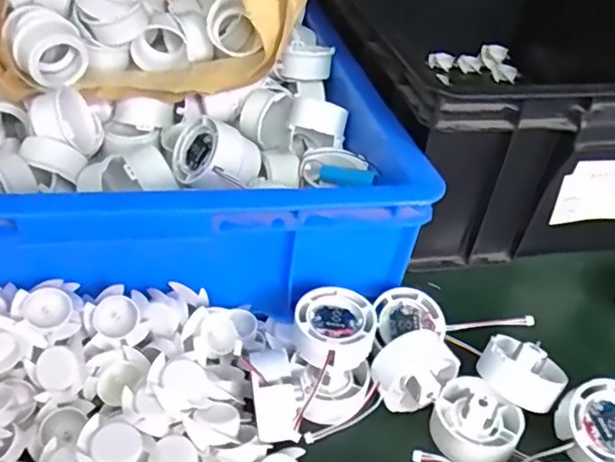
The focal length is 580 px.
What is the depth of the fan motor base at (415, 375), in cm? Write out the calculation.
Endpoints: (384, 405), (452, 351)
Physical span ~ 5.8 cm
Span in pixels = sqrt((452 - 384)**2 + (405 - 351)**2) = 87 px
Distance from the camera = focal length * physical span / span in pixels = 580 * 5.8 / 87 = 38.7 cm
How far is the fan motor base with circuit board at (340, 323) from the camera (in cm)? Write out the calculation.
Endpoints: (340, 287), (341, 370)
Physical span ~ 5.6 cm
Span in pixels = sqrt((341 - 340)**2 + (370 - 287)**2) = 83 px
Distance from the camera = focal length * physical span / span in pixels = 580 * 5.6 / 83 = 39.1 cm
